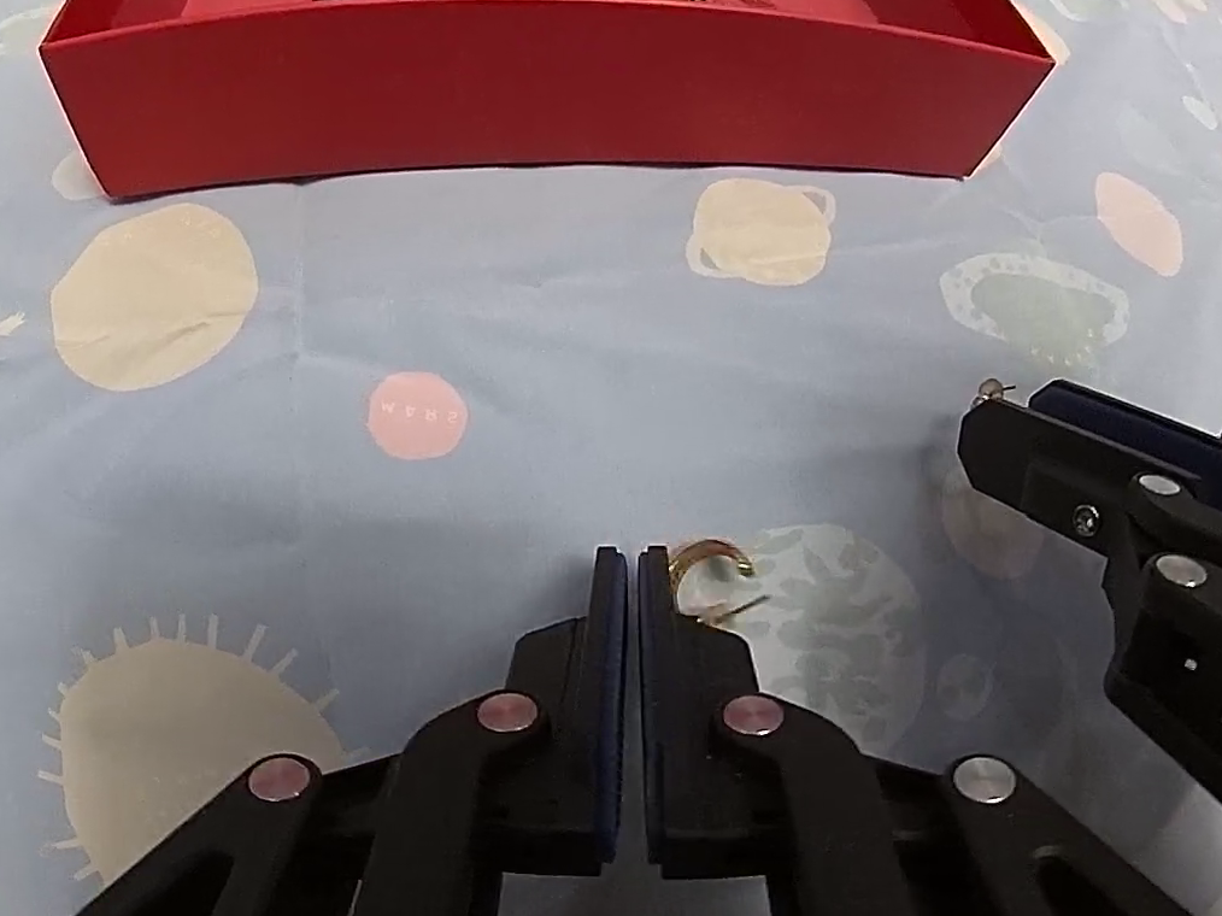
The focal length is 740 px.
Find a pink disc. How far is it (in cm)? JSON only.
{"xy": [419, 415], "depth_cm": 14.2}
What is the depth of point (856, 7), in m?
0.24
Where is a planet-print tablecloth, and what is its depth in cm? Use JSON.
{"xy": [509, 313], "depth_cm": 15.6}
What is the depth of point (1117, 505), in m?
0.10
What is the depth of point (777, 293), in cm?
17.2
